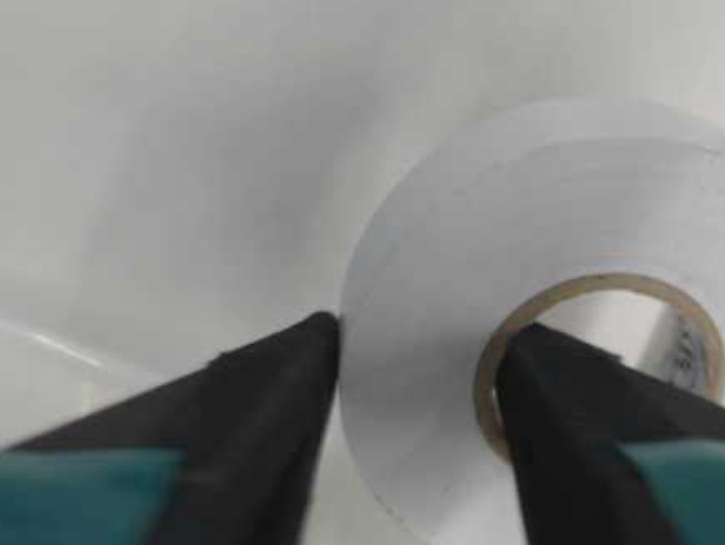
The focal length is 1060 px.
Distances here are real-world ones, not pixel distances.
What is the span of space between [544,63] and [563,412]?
3.84 inches

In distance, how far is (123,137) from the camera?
0.630ft

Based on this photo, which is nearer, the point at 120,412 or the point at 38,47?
the point at 120,412

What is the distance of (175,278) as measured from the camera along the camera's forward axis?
0.197 meters

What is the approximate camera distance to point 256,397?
0.392 feet

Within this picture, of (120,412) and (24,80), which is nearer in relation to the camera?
(120,412)

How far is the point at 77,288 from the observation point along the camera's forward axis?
19.7cm

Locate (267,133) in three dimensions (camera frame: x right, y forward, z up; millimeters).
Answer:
(-17, 192, 25)

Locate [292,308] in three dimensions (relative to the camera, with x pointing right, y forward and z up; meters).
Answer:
(-0.013, 0.199, -0.007)

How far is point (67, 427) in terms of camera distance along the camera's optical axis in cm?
10.9

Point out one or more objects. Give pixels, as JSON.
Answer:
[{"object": "white roll", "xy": [599, 308]}]

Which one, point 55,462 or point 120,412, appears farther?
point 120,412

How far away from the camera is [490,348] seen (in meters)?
0.136

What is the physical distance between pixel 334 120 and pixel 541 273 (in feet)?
0.236

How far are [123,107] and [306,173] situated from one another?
35mm

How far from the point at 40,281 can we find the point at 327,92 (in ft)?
0.209

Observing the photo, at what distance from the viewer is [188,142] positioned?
0.631 feet

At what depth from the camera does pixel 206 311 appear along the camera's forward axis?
199mm
